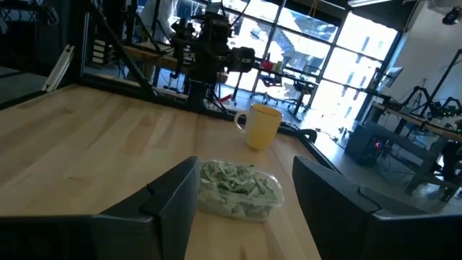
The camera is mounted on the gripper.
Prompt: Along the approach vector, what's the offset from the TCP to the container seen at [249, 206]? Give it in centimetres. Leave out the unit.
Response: 18.5

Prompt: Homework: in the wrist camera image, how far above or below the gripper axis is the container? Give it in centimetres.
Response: down: 16.9

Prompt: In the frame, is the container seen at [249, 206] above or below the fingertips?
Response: below

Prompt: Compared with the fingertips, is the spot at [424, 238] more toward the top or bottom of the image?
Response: bottom

